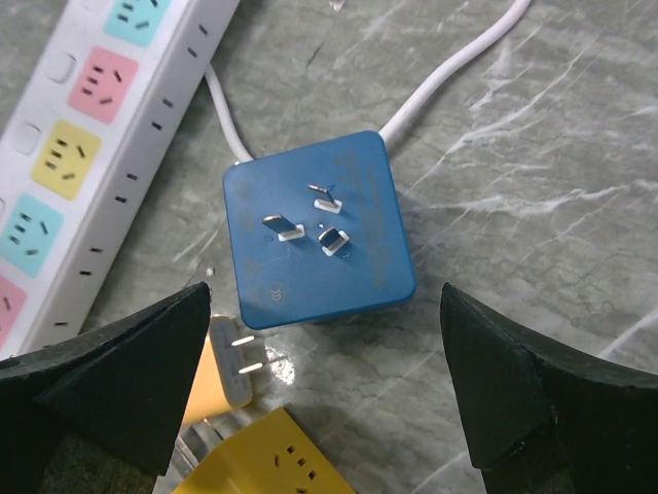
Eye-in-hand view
Question: In this shot from the gripper camera, is the blue cube plug located at (318, 232) aligned to within 4 cm with the direction the gripper points? Answer yes or no.
Answer: yes

Question: Straight-line distance from the fingertips of the gripper to the strip located at (93, 153): greater than 28 cm? Answer yes or no.
Answer: no

Question: Horizontally, does moving the gripper right lead away from the orange two-prong plug located at (220, 371)? Answer yes or no.
Answer: yes

Question: For a robot that picked up the yellow socket cube located at (278, 458), which way would it carry it to reach the strip located at (93, 153), left or right in the frame?
Answer: left

Question: Up or down in the image: which way must the strip located at (93, 153) move to reach the yellow socket cube located at (278, 458)?
Answer: down

